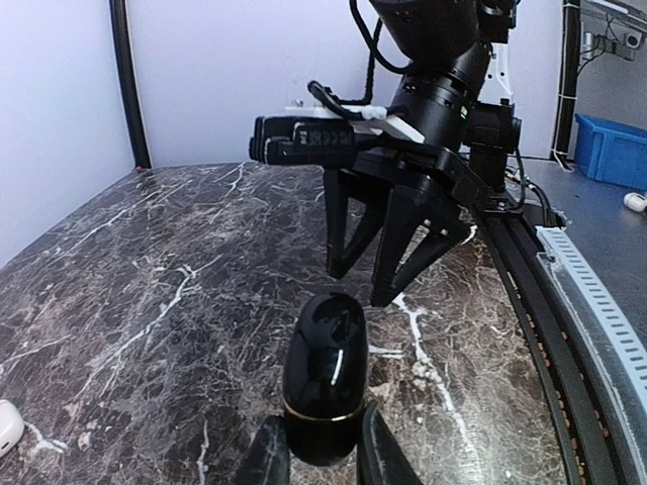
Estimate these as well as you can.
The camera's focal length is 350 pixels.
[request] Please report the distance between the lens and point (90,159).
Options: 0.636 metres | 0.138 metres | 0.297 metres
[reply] 0.636 metres
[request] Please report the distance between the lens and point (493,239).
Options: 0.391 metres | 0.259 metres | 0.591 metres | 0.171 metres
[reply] 0.391 metres
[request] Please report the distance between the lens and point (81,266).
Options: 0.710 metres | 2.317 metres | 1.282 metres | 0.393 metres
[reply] 0.393 metres
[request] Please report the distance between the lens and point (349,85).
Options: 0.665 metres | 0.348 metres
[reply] 0.665 metres
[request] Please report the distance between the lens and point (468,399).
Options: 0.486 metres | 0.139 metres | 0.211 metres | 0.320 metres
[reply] 0.211 metres
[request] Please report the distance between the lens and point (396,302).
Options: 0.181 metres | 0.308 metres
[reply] 0.308 metres
